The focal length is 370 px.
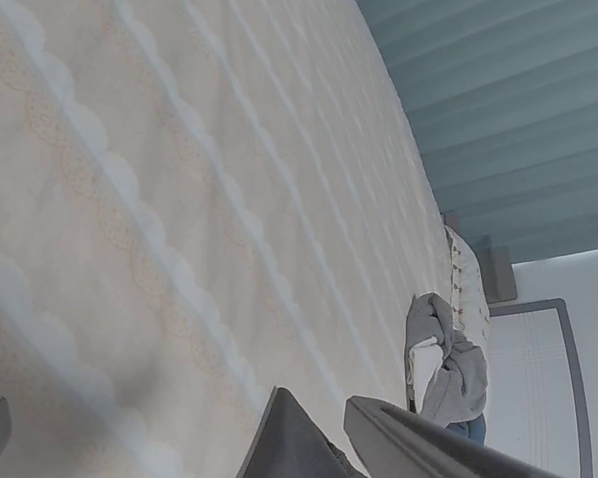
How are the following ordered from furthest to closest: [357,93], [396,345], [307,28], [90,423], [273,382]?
[357,93], [396,345], [307,28], [273,382], [90,423]

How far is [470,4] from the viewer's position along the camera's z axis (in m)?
1.254

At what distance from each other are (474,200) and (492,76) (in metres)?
0.583

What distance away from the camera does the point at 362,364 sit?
16.23 inches

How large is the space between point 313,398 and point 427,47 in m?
1.486

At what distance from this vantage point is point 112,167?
157mm

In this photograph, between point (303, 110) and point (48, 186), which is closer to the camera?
point (48, 186)

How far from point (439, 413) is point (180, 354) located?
0.520 meters

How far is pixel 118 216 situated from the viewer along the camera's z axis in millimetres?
157

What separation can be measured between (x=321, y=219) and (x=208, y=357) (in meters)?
0.204

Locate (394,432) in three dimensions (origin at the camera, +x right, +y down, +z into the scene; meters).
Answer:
(0.023, 0.042, 0.080)

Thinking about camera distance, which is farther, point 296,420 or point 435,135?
point 435,135

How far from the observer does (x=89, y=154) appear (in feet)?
0.479

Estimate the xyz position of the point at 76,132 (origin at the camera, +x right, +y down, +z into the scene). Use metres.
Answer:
(-0.098, -0.049, 0.141)

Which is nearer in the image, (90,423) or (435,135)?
(90,423)

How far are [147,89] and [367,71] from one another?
0.732 metres

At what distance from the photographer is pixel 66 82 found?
139 mm

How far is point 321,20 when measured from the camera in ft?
1.905

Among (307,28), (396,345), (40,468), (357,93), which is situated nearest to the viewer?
(40,468)

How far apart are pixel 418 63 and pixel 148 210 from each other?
154.3cm

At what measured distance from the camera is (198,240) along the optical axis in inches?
8.06

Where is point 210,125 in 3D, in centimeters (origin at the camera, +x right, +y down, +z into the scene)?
(-5.6, -7.6, 23.4)

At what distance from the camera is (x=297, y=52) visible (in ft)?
1.370
